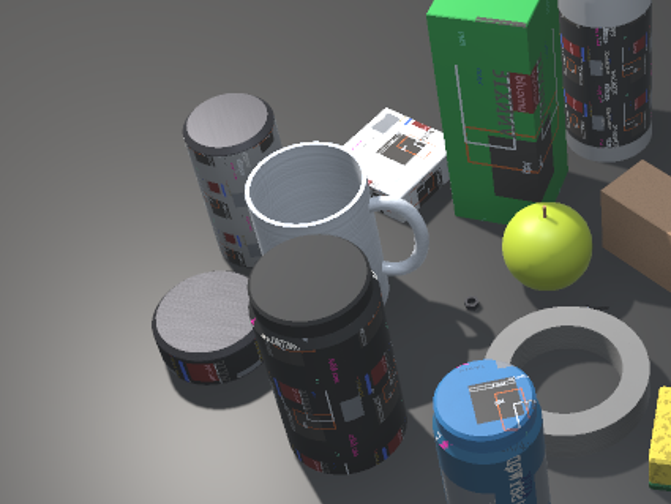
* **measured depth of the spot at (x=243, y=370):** 1026 mm
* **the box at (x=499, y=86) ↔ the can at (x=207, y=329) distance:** 264 mm
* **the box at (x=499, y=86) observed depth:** 998 mm
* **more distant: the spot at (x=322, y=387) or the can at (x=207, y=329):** the can at (x=207, y=329)
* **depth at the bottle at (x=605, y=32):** 1038 mm
